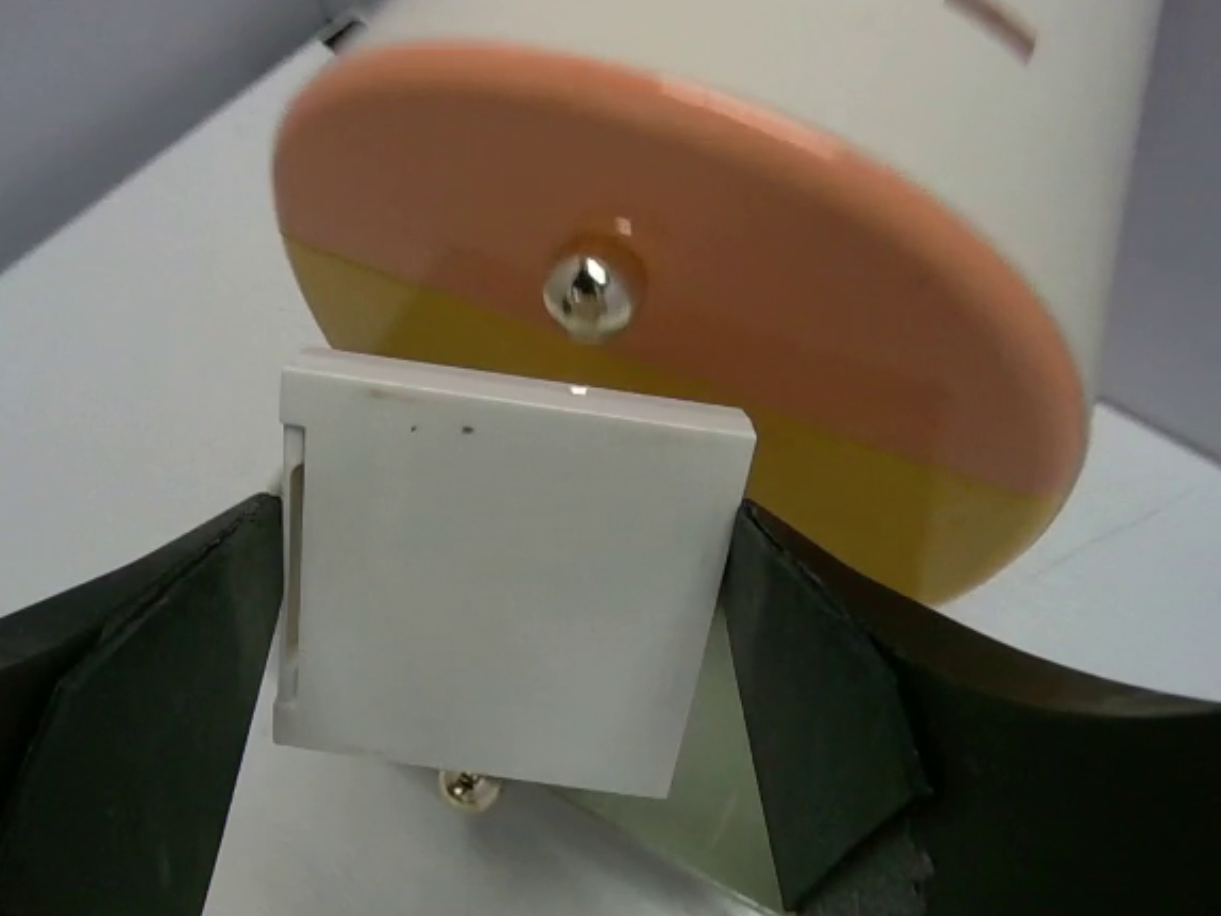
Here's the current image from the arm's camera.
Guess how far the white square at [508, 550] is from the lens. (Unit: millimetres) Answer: 137 mm from the camera.
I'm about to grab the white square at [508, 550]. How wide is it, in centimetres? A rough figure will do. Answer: 7 cm wide.
